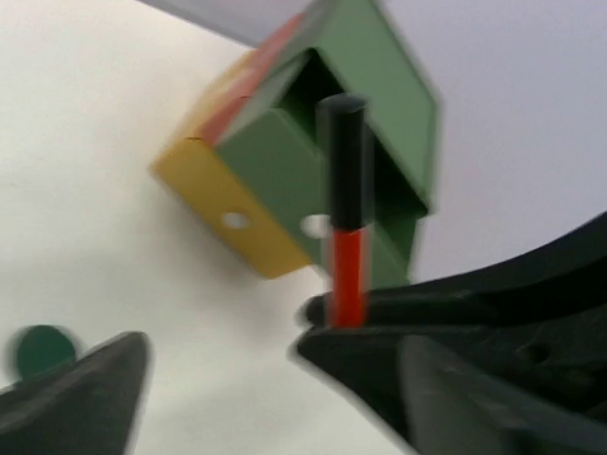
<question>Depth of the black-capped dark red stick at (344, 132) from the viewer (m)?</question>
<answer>0.137 metres</answer>
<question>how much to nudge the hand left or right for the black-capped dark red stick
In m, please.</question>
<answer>0.020 metres right</answer>
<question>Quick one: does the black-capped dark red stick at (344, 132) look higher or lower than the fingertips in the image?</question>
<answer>higher</answer>
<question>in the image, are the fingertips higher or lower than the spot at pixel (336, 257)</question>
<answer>lower</answer>
